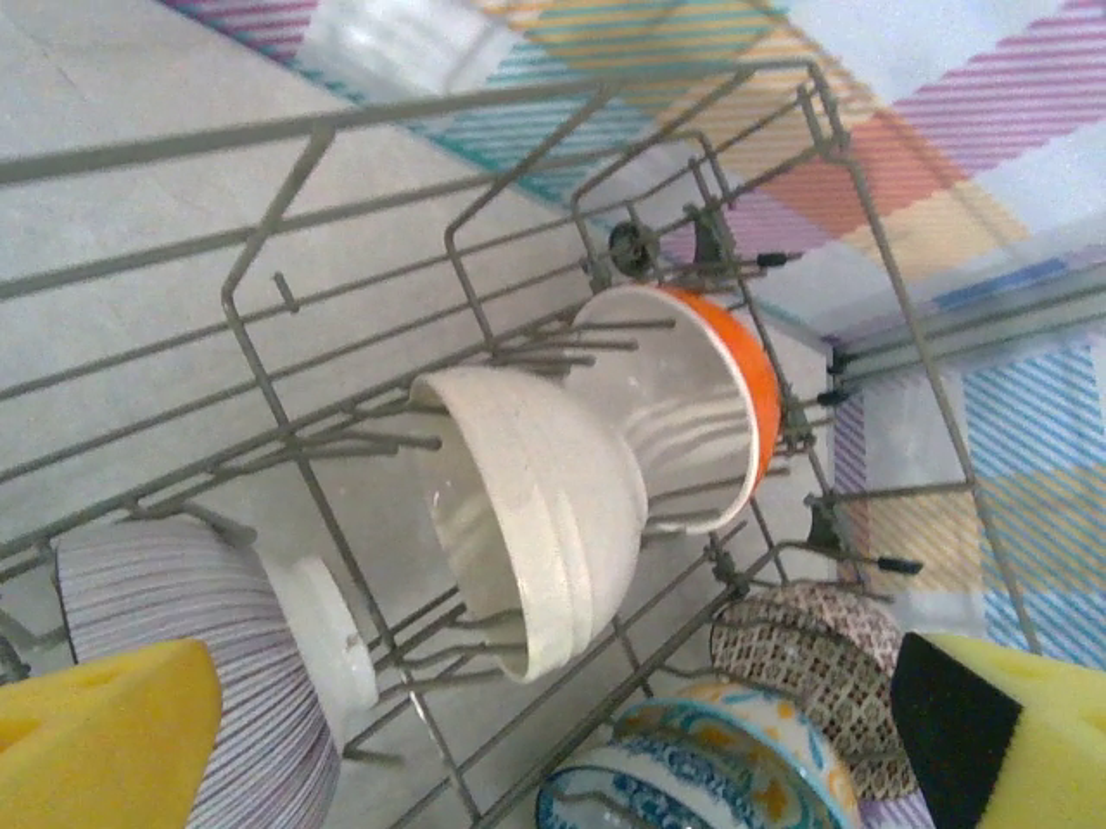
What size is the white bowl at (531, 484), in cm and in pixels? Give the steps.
True size ~ 9.7 cm
Edge pixels: (482, 366), (594, 637)
Size in pixels = sqrt((594 - 482)**2 + (637 - 366)**2) = 293 px
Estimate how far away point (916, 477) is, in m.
0.57
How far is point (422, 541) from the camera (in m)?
0.34
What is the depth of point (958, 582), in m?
0.52
